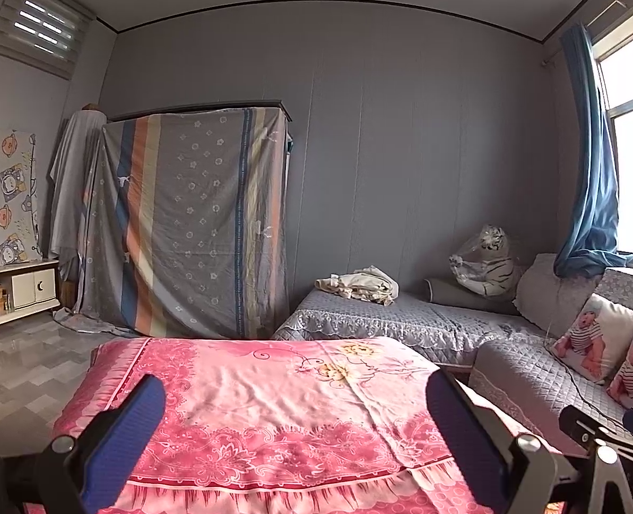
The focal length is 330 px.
Operator: The pink cloth near (x=274, y=401) is how far from the camera?
a. 1.74 m b. 0.93 m c. 0.27 m d. 0.50 m
Robot: d. 0.50 m
Operator: the camera and the spot at (x=253, y=383) more than 1.1 m apart?
a. No b. Yes
Robot: a. No
Operator: Along the viewing direction, how far away is the spot at (x=384, y=232)?
a. 2.43 m b. 3.86 m
Robot: a. 2.43 m
Operator: Need to know if the spot at (x=366, y=185) is further from the camera than the spot at (x=499, y=267).
a. No b. Yes
Robot: b. Yes
Operator: distance camera the spot at (x=67, y=100)
a. 0.51 m b. 2.15 m c. 1.33 m d. 0.83 m
Robot: b. 2.15 m
Operator: Say the depth of the spot at (x=399, y=390).
a. 1.25 m b. 0.84 m c. 0.57 m
Robot: c. 0.57 m
